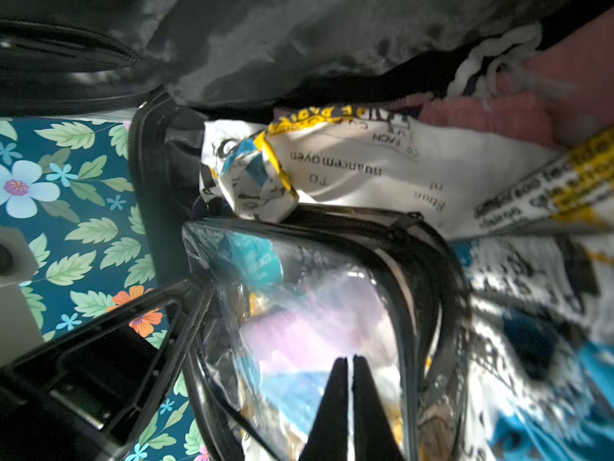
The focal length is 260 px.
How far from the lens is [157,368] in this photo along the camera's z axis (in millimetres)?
158

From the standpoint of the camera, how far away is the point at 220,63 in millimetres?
123

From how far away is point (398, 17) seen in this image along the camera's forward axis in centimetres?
8.0

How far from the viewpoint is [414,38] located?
9.0 centimetres

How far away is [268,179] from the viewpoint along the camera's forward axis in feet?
0.478

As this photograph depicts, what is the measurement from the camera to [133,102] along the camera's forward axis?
0.186 m

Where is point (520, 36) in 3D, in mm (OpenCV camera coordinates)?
(82, -70, 85)

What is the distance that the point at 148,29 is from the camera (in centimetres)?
13.8

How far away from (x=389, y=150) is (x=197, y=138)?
146mm

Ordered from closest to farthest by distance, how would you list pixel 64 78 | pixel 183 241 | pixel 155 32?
pixel 155 32 < pixel 64 78 < pixel 183 241

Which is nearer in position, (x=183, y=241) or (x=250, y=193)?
(x=250, y=193)

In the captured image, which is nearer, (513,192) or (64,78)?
(513,192)

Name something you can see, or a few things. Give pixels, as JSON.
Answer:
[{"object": "clear black-edged pouch", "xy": [314, 319]}]

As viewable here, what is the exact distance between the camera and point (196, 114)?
6.92 inches

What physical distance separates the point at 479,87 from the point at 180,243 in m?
0.218

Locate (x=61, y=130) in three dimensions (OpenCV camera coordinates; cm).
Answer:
(-43.4, -17.0, 54.1)

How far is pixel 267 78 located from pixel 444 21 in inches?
3.05

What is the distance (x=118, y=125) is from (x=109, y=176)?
0.331ft
